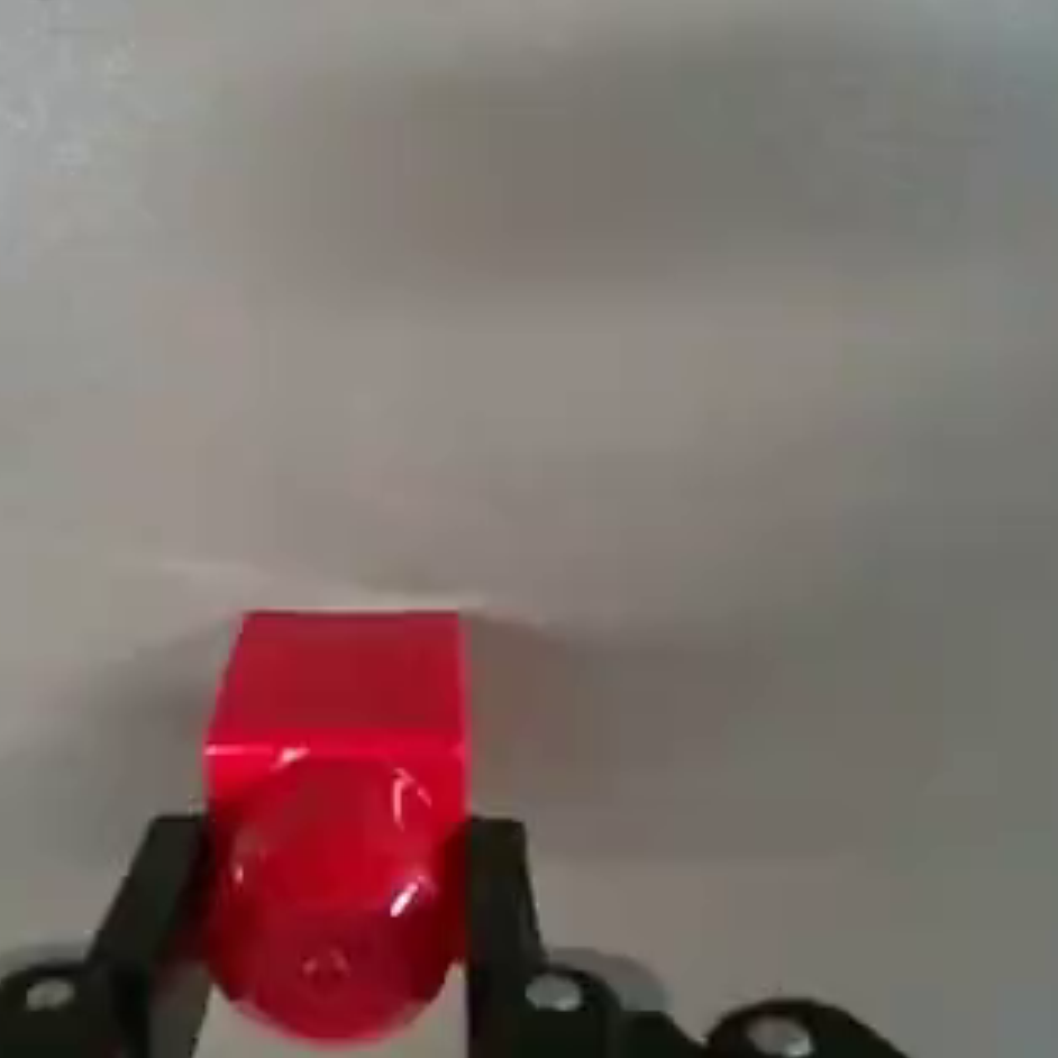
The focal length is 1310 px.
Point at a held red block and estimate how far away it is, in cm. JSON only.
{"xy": [335, 719], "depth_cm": 14.8}
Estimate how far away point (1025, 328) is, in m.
0.16
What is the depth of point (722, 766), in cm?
17.8
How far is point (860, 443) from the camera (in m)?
0.17
